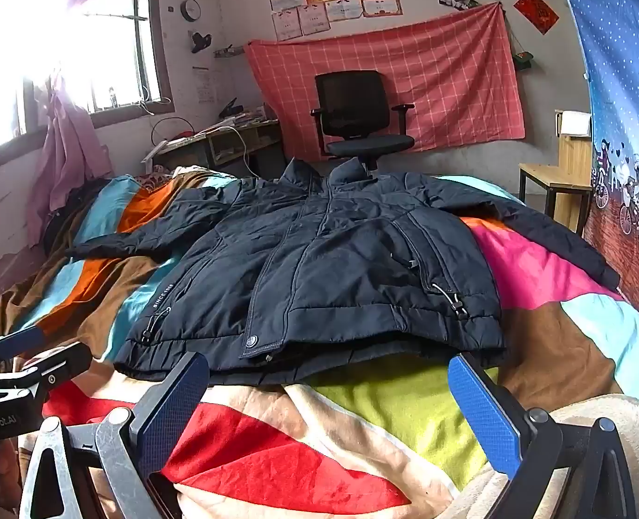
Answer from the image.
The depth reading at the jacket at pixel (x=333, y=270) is 29.0 cm.
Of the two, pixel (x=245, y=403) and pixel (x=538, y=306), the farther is pixel (x=538, y=306).
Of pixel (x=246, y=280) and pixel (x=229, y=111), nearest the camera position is pixel (x=246, y=280).
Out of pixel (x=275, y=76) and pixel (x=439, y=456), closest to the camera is pixel (x=439, y=456).
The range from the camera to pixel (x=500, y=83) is 146.5 cm.
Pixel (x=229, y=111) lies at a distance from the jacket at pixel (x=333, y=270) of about 177.6 cm.
